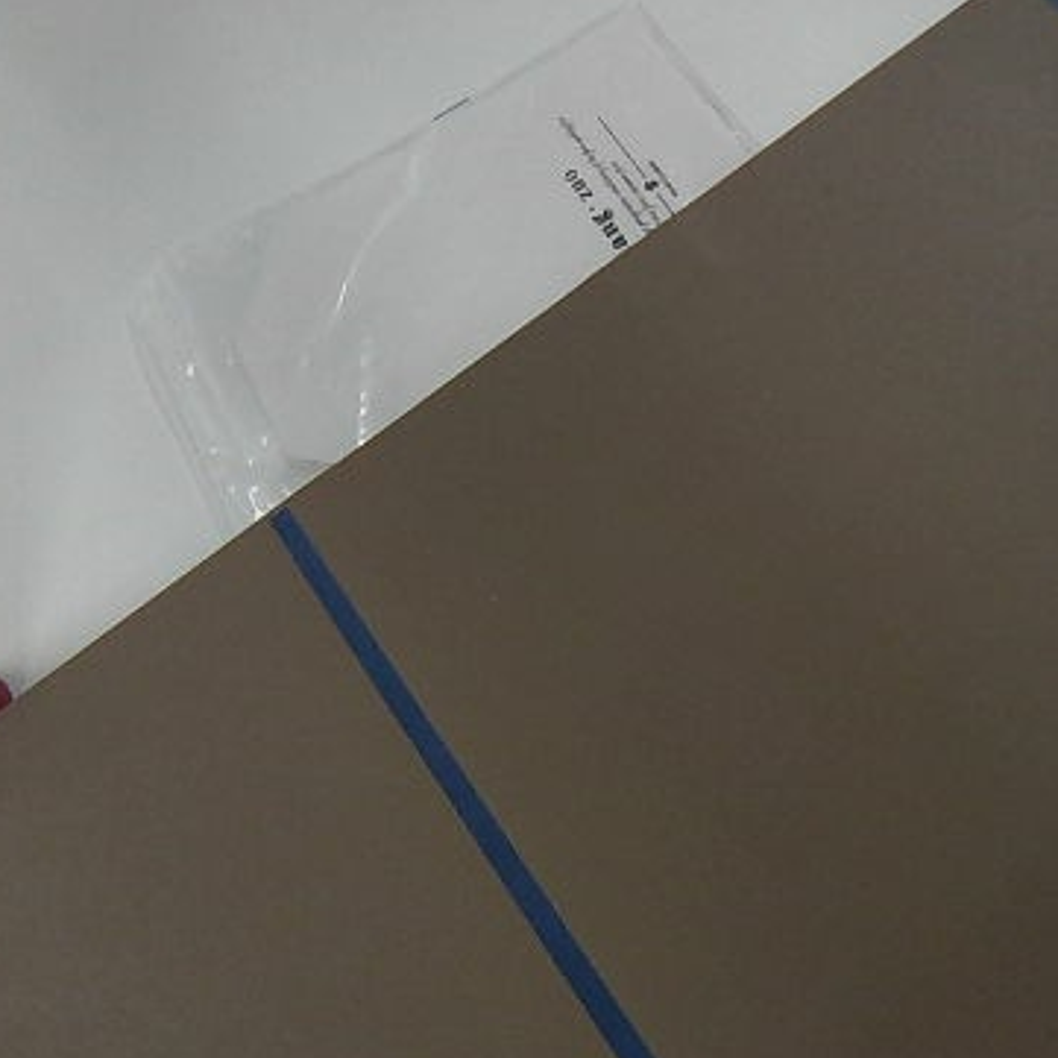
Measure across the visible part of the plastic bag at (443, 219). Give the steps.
Physical size ≈ 35.2 cm
Edge pixels: (167, 420), (676, 50)
Apparent size = sqrt((676 - 167)^2 + (420 - 50)^2) = 629 px
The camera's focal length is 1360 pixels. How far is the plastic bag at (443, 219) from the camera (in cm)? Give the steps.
Distance = focal length * physical size / apparent size = 1360 * 35.2 / 629 = 76.1 cm
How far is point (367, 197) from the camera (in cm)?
78.3
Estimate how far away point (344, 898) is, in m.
0.491
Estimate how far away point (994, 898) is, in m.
0.436
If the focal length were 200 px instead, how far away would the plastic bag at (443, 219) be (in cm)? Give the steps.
Distance = focal length * physical size / apparent size = 200 * 35.2 / 629 = 11.2 cm
